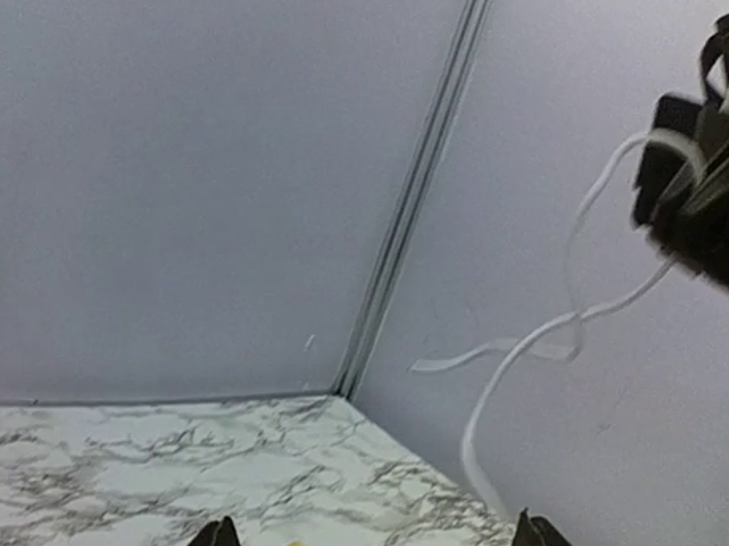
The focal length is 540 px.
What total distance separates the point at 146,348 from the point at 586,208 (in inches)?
25.05

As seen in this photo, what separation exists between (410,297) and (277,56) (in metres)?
0.46

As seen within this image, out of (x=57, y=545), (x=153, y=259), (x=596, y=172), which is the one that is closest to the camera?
(x=57, y=545)

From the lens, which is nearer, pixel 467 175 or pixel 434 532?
pixel 434 532

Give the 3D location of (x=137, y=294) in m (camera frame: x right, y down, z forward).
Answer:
(-0.293, 0.028, 0.650)

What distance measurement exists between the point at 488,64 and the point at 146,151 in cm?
56.5

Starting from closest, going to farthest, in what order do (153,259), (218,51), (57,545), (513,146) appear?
1. (57,545)
2. (218,51)
3. (153,259)
4. (513,146)

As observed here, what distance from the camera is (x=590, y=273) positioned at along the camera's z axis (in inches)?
27.33

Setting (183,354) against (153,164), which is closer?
(153,164)

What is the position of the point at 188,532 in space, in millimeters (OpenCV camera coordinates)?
(-177, 260, 475)

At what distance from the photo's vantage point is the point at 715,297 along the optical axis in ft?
1.86

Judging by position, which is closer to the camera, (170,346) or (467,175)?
(170,346)

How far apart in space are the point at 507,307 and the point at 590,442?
0.23 metres

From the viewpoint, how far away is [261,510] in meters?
0.55

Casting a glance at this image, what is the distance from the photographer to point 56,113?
50.5 cm

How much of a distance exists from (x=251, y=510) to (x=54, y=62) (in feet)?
1.75

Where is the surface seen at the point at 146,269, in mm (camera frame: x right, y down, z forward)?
(-278, -5, 648)

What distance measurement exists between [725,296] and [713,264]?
1.663 feet

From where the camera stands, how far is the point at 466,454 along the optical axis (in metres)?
0.80

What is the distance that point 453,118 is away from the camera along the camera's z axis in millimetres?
880

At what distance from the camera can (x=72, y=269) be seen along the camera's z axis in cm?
57.9

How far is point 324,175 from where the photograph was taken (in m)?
0.79

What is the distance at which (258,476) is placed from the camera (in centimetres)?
61.0
